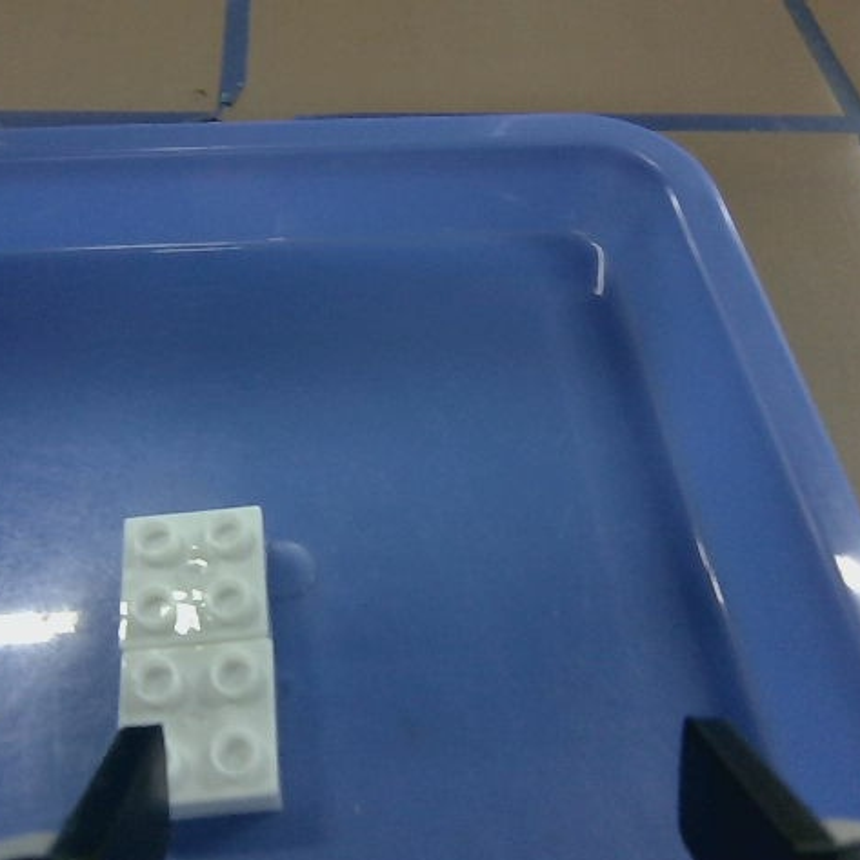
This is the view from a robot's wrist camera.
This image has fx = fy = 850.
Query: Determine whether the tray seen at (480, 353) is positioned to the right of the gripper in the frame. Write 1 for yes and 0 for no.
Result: 1
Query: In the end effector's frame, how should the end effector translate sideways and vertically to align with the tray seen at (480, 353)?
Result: right 2.5 centimetres and up 7.2 centimetres
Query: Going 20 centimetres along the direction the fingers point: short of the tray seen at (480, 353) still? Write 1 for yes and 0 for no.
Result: 0
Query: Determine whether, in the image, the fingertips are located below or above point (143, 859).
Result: above
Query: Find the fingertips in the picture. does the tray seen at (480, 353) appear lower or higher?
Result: higher
